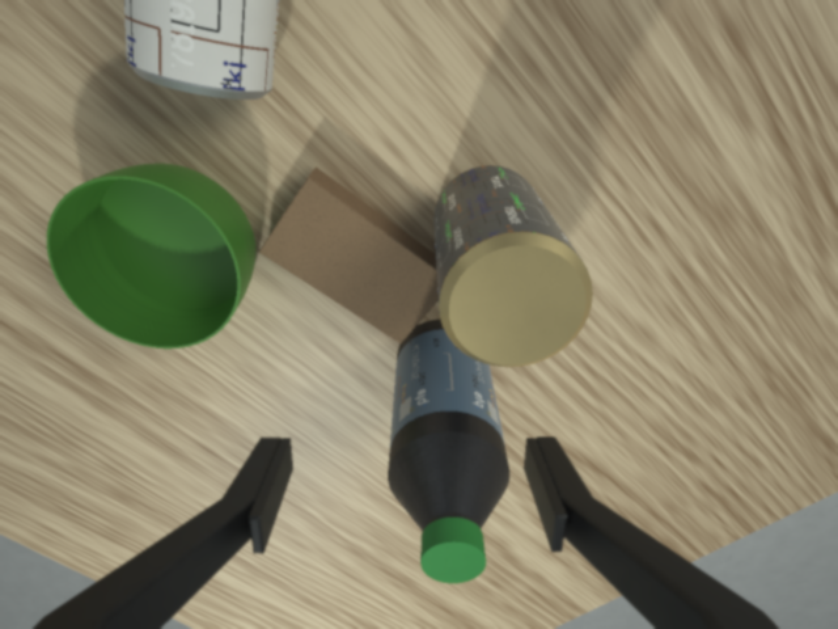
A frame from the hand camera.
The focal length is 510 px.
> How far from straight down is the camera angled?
29 deg
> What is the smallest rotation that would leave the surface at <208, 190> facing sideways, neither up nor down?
5 deg
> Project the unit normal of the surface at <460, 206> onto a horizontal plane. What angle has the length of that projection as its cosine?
0 deg
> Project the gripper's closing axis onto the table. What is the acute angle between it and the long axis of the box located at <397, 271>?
37 deg
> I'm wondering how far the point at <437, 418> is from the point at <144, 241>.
22 centimetres
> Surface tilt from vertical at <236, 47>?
46 deg
